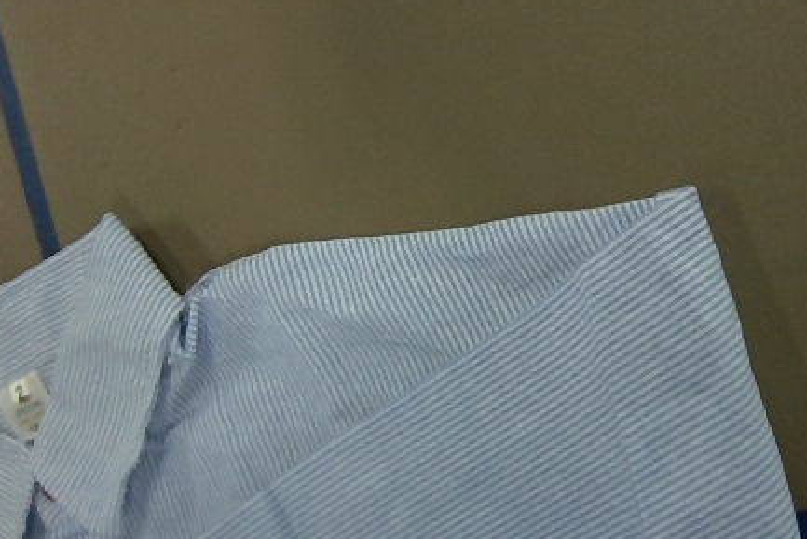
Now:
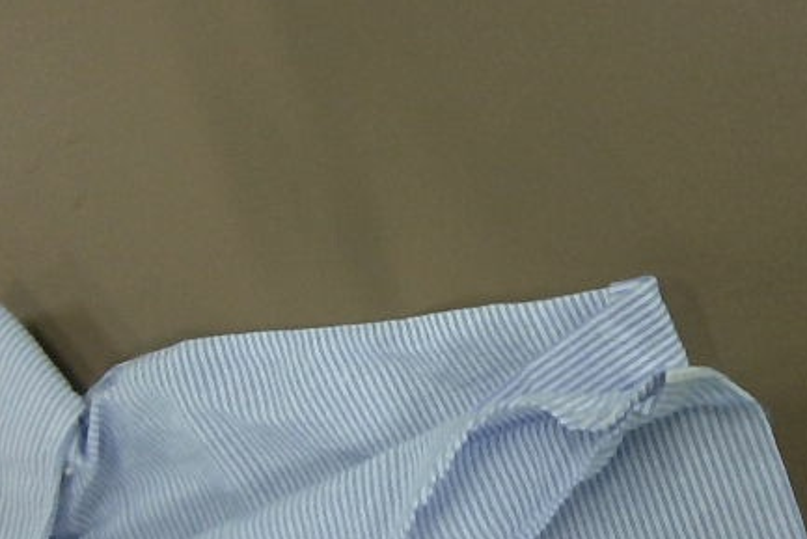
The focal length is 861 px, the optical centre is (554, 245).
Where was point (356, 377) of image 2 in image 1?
[427, 277]
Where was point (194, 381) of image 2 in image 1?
[282, 282]
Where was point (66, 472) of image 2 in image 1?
[167, 362]
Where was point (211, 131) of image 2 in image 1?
[300, 58]
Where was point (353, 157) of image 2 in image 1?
[427, 80]
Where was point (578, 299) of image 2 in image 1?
[628, 206]
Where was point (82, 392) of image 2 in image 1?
[182, 292]
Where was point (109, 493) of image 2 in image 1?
[203, 383]
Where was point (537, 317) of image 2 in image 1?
[591, 222]
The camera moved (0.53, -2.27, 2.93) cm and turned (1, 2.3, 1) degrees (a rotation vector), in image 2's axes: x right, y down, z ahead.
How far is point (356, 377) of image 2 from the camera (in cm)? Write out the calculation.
Same point in image 1: (427, 277)
Lens distortion: small
Without the rotation = (427, 277) rotated by (-1, -2.3, -1) degrees = (392, 295)
Parallax in y = 295 - 377 = -82 px
Pixels from centre = 295 - 245 = 50 px
Depth = (focal length * move down - pixels from centre * move ahead) / parallax = (861 * (-2.27) - 50 * 2.93) / (-82) = (-1954.47 - 146.5) / (-82) = -2100.97 / (-82) = 25.6 cm
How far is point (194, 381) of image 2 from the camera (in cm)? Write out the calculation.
Same point in image 1: (282, 282)
Lens distortion: small
Without the rotation = (282, 282) rotated by (-1, -2.3, -1) degrees = (244, 303)
Parallax in y = 303 - 381 = -78 px
Pixels from centre = 303 - 245 = 58 px
Depth = (focal length * move down - pixels from centre * move ahead) / parallax = (861 * (-2.27) - 58 * 2.93) / (-78) = (-1954.47 - 169.94) / (-78) = -2124.41 / (-78) = 27.2 cm
